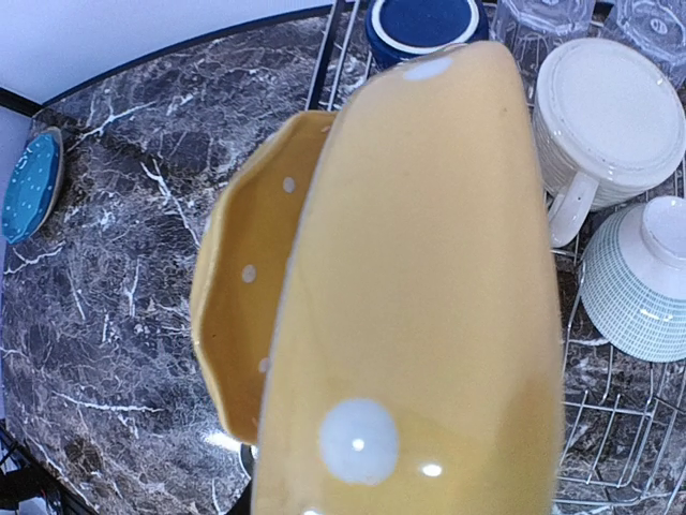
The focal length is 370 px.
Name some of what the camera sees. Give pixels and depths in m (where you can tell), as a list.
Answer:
- cream mug (605, 118): 0.157 m
- greenish bowl (643, 283): 0.151 m
- navy mug (420, 24): 0.196 m
- glass tumbler (542, 27)

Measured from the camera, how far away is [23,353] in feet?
1.62

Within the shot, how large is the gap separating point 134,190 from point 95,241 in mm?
99

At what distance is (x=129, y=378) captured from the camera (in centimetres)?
38.8

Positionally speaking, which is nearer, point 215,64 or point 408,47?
point 408,47

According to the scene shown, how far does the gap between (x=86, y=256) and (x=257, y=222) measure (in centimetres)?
42.7

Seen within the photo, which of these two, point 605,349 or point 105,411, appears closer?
point 605,349

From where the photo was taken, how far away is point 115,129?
44.7 centimetres

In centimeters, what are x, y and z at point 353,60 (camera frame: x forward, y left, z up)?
(33.3, -2.1, 19.8)

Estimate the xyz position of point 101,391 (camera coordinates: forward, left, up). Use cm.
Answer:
(40.6, 31.2, -17.9)

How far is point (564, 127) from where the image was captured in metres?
0.17

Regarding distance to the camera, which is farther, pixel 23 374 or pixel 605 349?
pixel 23 374

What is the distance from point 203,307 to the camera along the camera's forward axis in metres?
0.12

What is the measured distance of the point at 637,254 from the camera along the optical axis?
0.510ft

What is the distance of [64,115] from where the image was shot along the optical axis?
1.689 ft

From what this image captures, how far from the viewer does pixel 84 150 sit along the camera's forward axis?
1.547 ft

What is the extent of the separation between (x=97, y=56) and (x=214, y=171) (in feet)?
1.21

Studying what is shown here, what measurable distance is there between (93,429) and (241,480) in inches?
10.27
